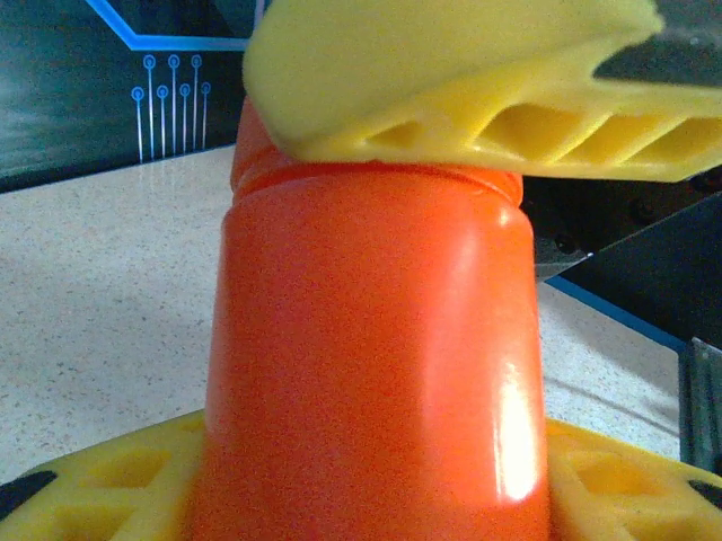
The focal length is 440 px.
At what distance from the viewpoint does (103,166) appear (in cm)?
57.7

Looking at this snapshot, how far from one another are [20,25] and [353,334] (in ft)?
1.870

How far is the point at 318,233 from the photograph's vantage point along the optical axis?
54mm

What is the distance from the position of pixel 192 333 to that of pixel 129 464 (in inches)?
13.37

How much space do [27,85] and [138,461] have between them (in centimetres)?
55.9

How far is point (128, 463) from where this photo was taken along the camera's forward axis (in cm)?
6.5

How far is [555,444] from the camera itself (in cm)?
6.8

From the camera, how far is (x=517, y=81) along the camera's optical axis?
0.133ft

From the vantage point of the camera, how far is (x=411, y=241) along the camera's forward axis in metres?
0.053

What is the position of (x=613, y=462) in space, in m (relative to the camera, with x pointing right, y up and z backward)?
(0.037, -0.029, -0.064)

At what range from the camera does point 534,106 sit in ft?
0.161

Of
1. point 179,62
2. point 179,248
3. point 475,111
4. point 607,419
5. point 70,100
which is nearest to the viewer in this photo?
point 475,111

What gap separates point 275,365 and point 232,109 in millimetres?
744

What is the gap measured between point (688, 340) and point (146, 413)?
657mm

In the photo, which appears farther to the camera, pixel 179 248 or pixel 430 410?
pixel 179 248

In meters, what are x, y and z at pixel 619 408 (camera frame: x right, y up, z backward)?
(0.262, -0.141, -0.441)

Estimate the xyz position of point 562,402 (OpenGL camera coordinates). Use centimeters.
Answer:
(19.7, -13.0, -42.7)

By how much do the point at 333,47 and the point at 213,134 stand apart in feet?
2.387

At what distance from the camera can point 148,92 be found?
1.902 feet

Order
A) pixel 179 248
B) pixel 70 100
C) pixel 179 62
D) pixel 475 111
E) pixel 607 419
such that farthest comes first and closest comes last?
1. pixel 179 62
2. pixel 70 100
3. pixel 179 248
4. pixel 607 419
5. pixel 475 111

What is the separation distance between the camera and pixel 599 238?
4.40 inches

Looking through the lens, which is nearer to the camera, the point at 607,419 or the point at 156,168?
the point at 607,419
